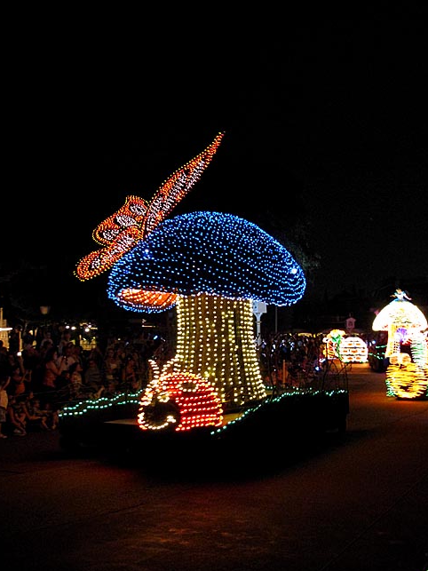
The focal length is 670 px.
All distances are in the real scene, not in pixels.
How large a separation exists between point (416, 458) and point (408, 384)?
31.5ft

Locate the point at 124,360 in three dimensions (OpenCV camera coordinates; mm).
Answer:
(-2329, 1946, 17422)

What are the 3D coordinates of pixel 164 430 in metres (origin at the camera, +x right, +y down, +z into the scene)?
(-0.69, 2.02, 9.34)

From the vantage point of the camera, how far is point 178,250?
404 inches

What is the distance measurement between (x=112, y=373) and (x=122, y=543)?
10.6 m

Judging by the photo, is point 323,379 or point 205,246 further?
point 323,379

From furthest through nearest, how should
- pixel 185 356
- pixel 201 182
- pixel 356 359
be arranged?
pixel 356 359 > pixel 201 182 > pixel 185 356

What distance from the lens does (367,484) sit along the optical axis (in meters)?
8.31

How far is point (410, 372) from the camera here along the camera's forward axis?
63.8ft

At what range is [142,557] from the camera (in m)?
5.43

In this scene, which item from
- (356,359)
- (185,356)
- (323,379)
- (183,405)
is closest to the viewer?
(183,405)

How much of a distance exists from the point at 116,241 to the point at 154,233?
637 mm

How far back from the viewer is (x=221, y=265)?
1042cm

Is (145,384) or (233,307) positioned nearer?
(233,307)

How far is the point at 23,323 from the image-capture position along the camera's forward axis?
3144 centimetres

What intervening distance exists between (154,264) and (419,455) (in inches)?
199

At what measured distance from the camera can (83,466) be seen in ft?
30.9

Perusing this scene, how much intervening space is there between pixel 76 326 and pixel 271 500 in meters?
25.0

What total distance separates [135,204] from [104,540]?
6.23m

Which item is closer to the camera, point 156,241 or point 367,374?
point 156,241

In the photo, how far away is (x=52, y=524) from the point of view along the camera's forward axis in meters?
6.40

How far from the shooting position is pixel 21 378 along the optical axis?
1291 cm

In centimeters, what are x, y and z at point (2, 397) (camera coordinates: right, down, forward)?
(-391, 206, 1226)
